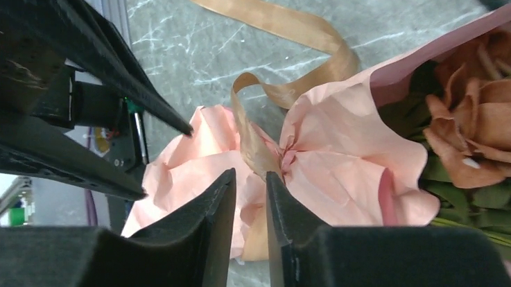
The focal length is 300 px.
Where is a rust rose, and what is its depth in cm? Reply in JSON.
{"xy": [487, 132], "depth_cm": 11.7}
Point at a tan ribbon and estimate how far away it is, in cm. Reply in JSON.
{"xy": [297, 25], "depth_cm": 27.0}
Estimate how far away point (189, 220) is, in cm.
8.3
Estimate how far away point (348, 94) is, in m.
0.156
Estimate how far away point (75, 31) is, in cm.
10.9
